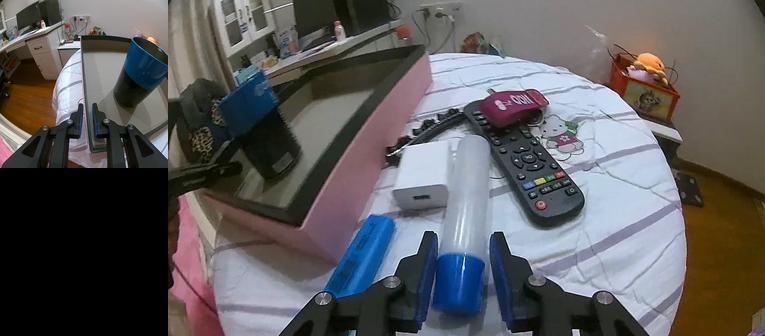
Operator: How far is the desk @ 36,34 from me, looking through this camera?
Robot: It's roughly 57.6 cm from the lens.
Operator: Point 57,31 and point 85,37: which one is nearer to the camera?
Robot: Point 85,37 is closer to the camera.
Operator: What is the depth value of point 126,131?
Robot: Point 126,131 sits about 6.0 cm away.
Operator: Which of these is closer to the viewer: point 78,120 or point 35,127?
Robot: Closer: point 78,120
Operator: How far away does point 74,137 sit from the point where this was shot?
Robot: Approximately 6.4 cm.
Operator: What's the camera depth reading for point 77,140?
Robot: Close to 11.0 cm.
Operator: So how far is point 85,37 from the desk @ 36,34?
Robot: About 67.4 cm, straight-line.
